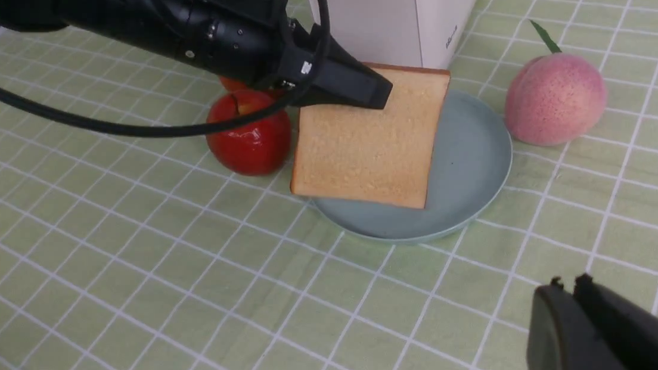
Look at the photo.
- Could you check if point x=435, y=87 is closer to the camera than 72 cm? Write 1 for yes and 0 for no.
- 1
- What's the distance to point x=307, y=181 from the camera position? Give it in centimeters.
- Estimated at 41.2 cm.
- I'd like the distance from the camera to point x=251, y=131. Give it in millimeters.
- 506 mm from the camera.
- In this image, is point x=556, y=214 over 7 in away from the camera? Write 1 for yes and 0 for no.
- 1
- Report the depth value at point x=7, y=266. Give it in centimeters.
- Close to 58.1 cm.
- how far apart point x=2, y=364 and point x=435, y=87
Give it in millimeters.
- I'd say 449 mm.
